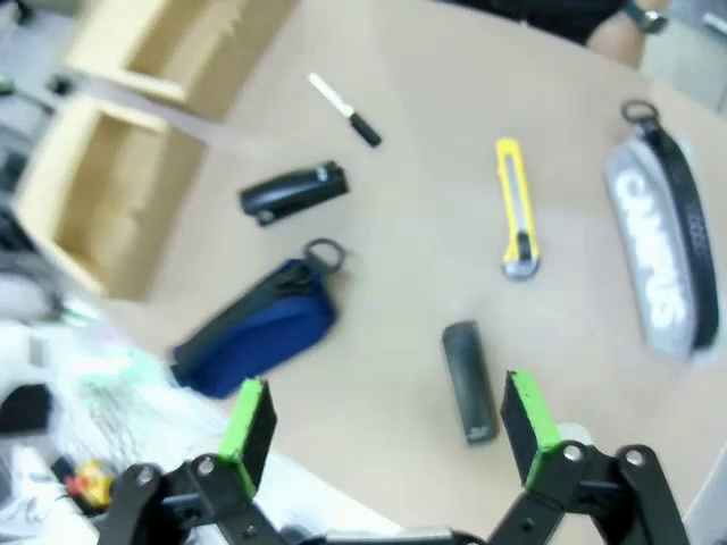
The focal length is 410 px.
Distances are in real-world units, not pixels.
**distance from pixel <141, 372> to pixel <239, 328>?**
The estimated distance from pixel <239, 328> to pixel <141, 372> is 475 millimeters.

**Tell me if pixel <310, 400> is beyond 1000 millimeters from the camera. True or false?**
False.

**depth from camera for pixel <239, 328>**
Pixel <239, 328> has a depth from the camera of 396 millimeters.

**What's the distance from my viewpoint to pixel <141, 372>?**
Pixel <141, 372> appears at a camera distance of 724 millimeters.

**How far back from the lens is pixel <416, 50>?**
The distance between the lens and pixel <416, 50> is 457 millimeters.

**Does pixel <494, 480> fall at a range of less than 200 millimeters from the camera? True or false?**
False.

